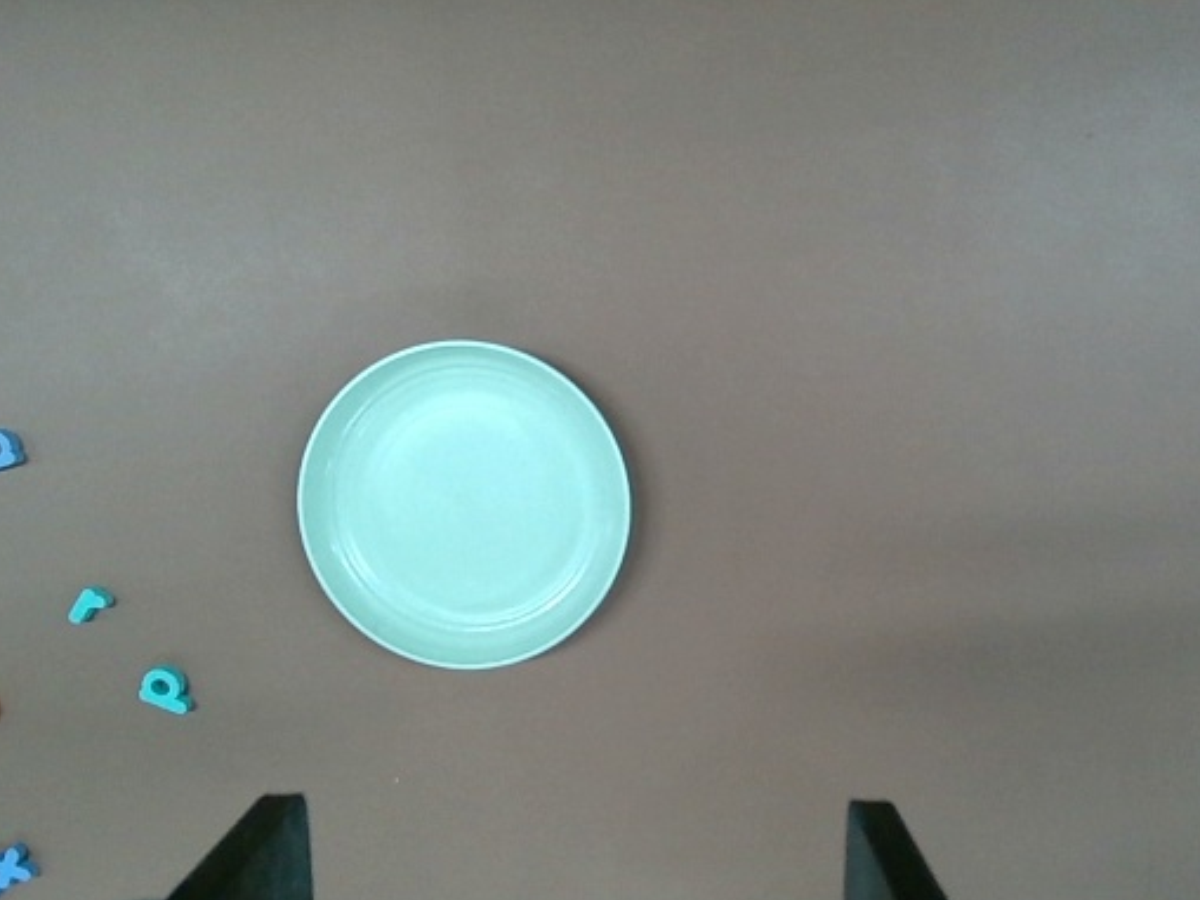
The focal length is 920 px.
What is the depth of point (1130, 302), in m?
0.55
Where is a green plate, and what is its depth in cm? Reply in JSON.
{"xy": [465, 507], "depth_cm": 56.3}
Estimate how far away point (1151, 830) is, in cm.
59.7
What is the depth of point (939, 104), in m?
0.53
